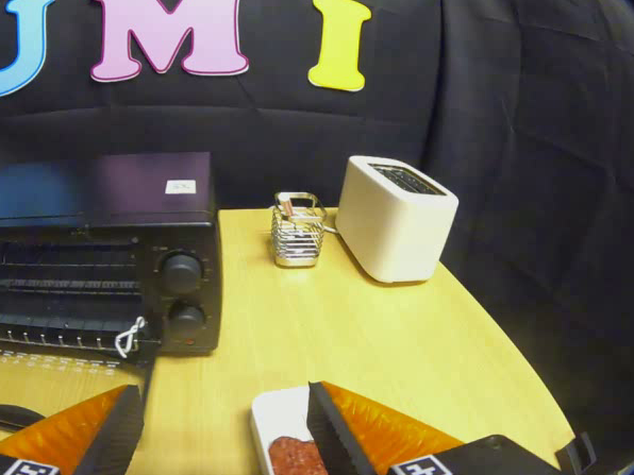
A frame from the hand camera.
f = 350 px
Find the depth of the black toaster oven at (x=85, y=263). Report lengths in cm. 39.9
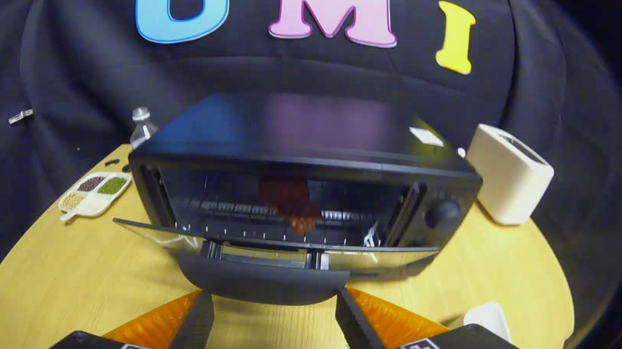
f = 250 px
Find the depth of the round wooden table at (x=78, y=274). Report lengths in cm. 22.9
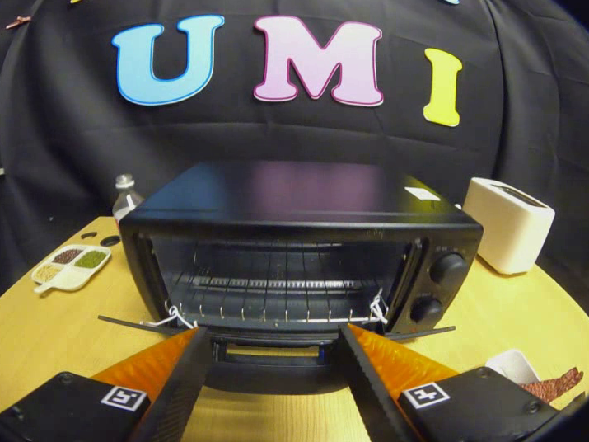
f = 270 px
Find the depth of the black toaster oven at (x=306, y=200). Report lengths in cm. 25.3
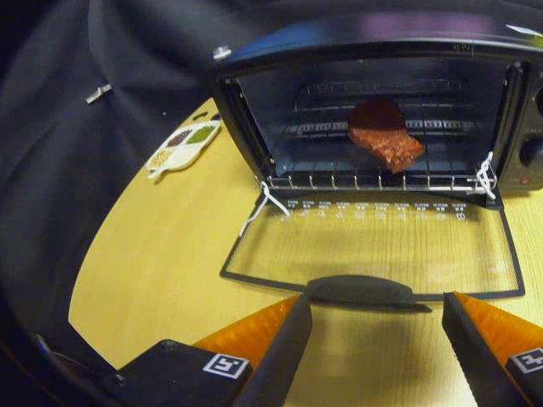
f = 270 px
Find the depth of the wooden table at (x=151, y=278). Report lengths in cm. 35.2
